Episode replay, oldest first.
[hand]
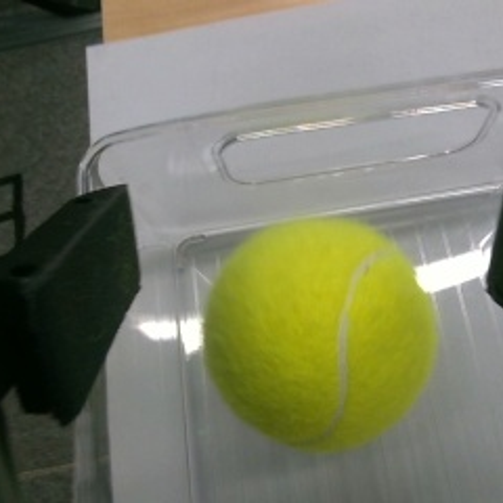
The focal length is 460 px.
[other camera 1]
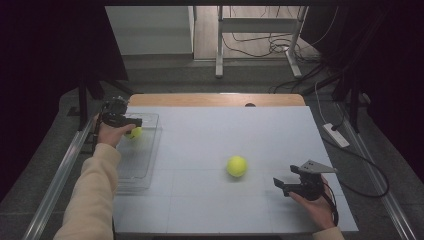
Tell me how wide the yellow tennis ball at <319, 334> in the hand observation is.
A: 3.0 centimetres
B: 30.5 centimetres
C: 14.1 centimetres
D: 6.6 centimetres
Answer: D
